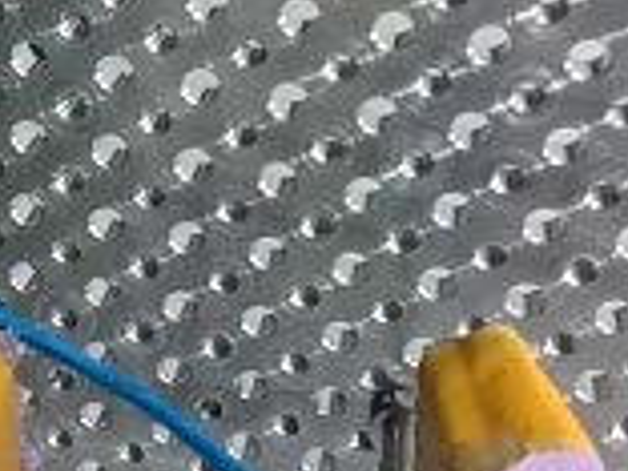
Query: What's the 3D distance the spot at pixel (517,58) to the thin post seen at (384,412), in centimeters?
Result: 9.6
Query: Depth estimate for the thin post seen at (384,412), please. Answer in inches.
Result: 12.0
